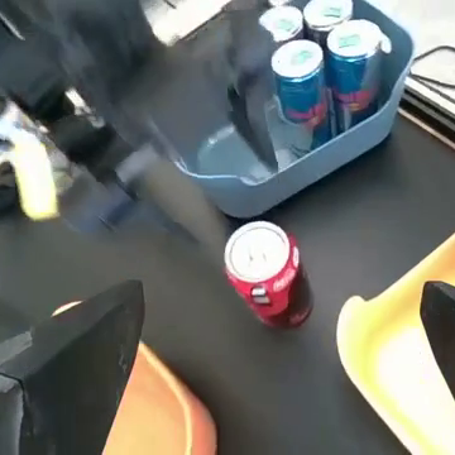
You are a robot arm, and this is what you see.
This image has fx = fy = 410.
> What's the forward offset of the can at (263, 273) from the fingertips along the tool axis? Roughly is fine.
0.20m.
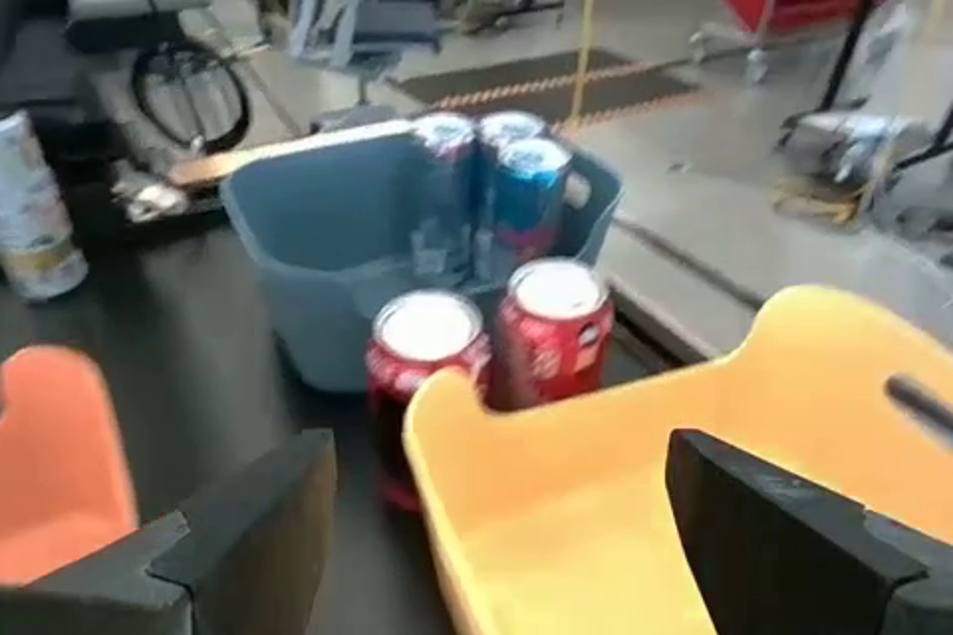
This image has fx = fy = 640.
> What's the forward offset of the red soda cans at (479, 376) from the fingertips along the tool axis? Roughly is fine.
0.21m.
